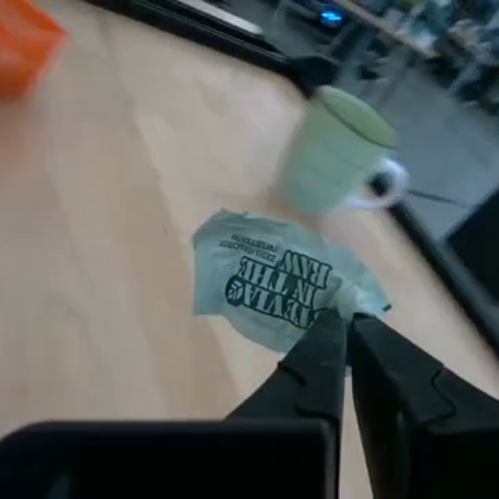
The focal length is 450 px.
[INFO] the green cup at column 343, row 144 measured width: 118 mm.
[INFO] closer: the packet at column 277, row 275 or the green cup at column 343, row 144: The packet.
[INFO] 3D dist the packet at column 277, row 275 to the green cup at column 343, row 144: 283 mm.
